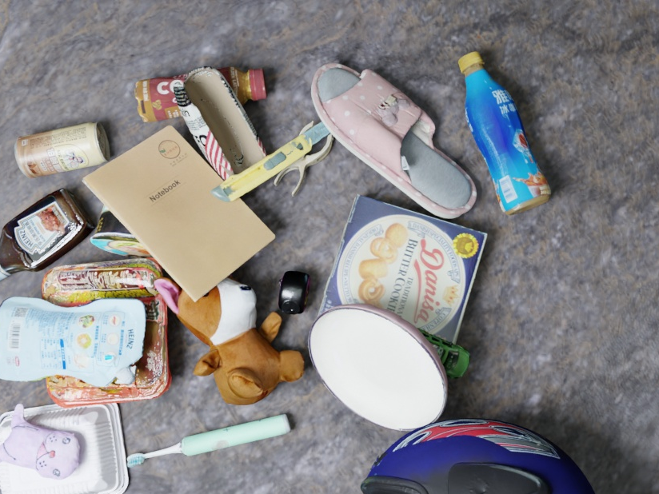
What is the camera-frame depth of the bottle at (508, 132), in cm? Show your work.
Edges: (467, 53), (529, 208)
Actual size parallel to the image plane ~ 22.1 cm
Apparent size = sqrt((529 - 467)**2 + (208 - 53)**2) = 167 px
Focal length ~ 730 px
Distance = focal length * actual size / apparent size = 730 * 22.1 / 167 = 96.6 cm
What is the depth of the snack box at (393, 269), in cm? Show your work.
Edges: (338, 253), (470, 292)
Actual size parallel to the image plane ~ 18.2 cm
Apparent size = sqrt((470 - 338)**2 + (292 - 253)**2) = 138 px
Distance = focal length * actual size / apparent size = 730 * 18.2 / 138 = 96.3 cm
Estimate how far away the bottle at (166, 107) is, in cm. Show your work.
Edges: (136, 101), (265, 82)
Actual size parallel to the image plane ~ 17.8 cm
Apparent size = sqrt((265 - 136)**2 + (101 - 82)**2) = 130 px
Distance = focal length * actual size / apparent size = 730 * 17.8 / 130 = 100.0 cm
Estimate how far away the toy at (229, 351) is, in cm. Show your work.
Edges: (168, 278), (239, 405)
Actual size parallel to the image plane ~ 18.7 cm
Apparent size = sqrt((239 - 168)**2 + (405 - 278)**2) = 145 px
Distance = focal length * actual size / apparent size = 730 * 18.7 / 145 = 94.1 cm
